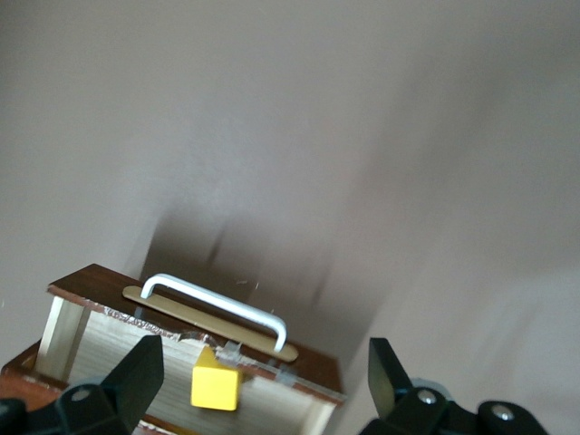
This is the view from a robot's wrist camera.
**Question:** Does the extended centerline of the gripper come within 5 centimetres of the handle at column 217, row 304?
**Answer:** No.

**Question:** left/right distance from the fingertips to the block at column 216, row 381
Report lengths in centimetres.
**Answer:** Left by 7.1 centimetres.

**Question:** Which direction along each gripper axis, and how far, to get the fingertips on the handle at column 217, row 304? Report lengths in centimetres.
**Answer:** Left by 6.9 centimetres / down by 5.9 centimetres / forward by 21.7 centimetres.

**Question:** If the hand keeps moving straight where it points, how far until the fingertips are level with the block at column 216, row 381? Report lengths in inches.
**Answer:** 8.1 inches.

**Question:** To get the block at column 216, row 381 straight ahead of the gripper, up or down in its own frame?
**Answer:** Down.

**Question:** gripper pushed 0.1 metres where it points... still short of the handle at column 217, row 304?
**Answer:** Yes.

